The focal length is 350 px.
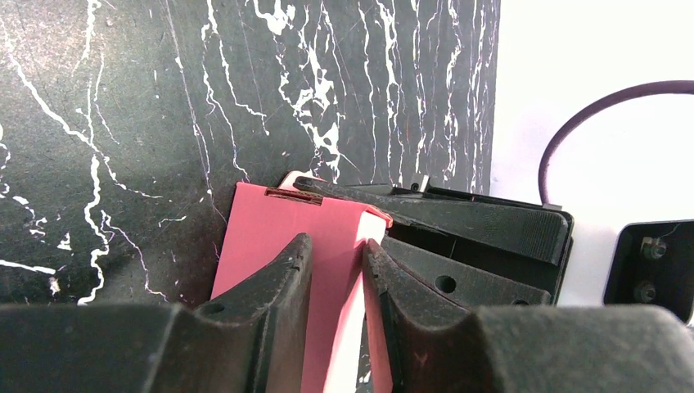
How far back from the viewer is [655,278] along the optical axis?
0.143 meters

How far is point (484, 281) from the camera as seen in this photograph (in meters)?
0.159

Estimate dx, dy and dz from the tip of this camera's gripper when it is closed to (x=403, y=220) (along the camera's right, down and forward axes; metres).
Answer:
(0.032, -0.008, 0.019)

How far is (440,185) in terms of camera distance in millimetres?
451

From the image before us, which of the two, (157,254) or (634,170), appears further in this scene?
(634,170)

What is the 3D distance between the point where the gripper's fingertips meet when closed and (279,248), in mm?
28

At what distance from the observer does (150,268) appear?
0.500 ft

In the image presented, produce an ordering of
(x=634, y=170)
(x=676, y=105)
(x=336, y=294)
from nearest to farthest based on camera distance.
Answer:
(x=336, y=294), (x=676, y=105), (x=634, y=170)

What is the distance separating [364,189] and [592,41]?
56.5 cm

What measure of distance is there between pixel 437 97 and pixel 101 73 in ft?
1.131

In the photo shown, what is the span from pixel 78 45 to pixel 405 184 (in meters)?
0.289

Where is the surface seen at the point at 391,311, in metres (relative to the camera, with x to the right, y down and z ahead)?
(0.010, 0.023, 0.072)

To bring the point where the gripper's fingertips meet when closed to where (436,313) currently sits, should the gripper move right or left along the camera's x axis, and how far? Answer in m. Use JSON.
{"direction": "right", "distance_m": 0.022}

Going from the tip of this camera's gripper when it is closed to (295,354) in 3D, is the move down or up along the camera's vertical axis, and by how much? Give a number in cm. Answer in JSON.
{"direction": "down", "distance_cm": 2.4}

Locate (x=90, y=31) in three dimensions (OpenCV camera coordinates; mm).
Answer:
(-87, -59, 122)

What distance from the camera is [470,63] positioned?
19.04 inches

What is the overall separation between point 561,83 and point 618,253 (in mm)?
539

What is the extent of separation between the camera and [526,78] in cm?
61.4

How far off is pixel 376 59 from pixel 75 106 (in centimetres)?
21.5

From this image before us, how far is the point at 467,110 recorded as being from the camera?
1.641 feet

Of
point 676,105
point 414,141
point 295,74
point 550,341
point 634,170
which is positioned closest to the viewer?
point 550,341

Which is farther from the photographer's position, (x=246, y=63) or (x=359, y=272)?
(x=246, y=63)

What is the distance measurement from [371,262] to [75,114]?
11.4 centimetres

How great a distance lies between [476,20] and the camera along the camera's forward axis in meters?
0.479

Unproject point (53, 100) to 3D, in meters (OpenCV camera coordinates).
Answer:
(-0.096, -0.033, 0.116)

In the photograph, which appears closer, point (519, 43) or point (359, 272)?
point (359, 272)

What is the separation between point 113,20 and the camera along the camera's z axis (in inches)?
5.00
